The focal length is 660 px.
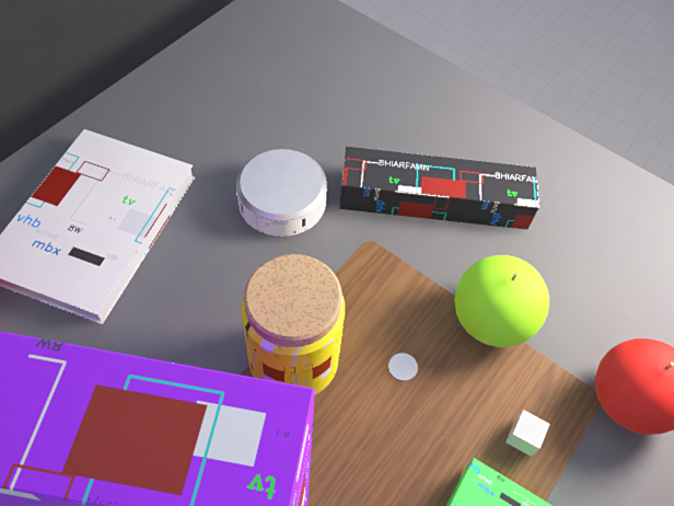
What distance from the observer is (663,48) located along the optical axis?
186.5cm

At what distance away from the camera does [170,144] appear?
0.685m

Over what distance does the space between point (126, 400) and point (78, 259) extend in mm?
364

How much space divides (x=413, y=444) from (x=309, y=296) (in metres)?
0.161

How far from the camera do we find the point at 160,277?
60.1 cm

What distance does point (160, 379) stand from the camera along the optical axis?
26.0 centimetres

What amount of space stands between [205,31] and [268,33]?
7.4 cm

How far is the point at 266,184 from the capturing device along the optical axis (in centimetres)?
62.0

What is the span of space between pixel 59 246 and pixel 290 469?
42.3cm

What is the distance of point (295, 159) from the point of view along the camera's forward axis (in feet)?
2.092

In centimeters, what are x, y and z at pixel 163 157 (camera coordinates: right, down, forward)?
(-16.9, -9.4, 65.1)

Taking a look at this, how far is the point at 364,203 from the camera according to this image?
639mm

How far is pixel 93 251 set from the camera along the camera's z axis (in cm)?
59.0

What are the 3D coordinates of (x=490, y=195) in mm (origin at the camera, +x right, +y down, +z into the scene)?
(145, -54, 622)

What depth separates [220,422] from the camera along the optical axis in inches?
9.94

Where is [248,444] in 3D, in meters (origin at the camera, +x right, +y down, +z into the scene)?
(-0.033, 0.071, 0.248)
